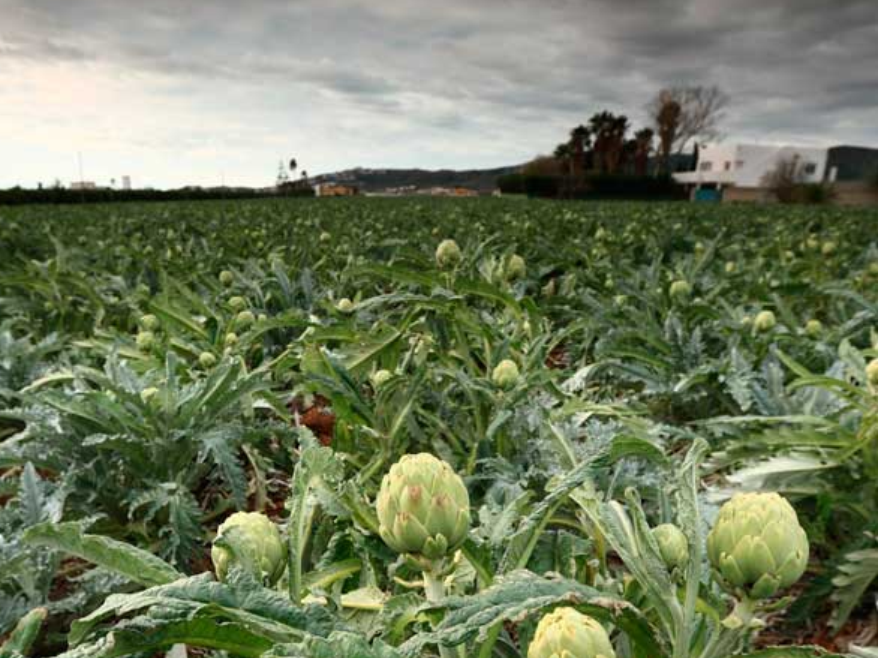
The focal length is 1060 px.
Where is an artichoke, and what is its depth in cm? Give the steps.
Position in the image: (757, 544)
Endpoints: (745, 493), (769, 597)
Size in the image = √((769 − 745)² + (597 − 493)²) = 107 px
Actual size ≈ 9.3 cm
Distance = focal length × actual size / size in the image = 1060 × 9.3 / 107 = 92.1 cm
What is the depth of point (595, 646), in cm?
88.7
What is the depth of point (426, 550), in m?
0.982
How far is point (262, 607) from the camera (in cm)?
94.9
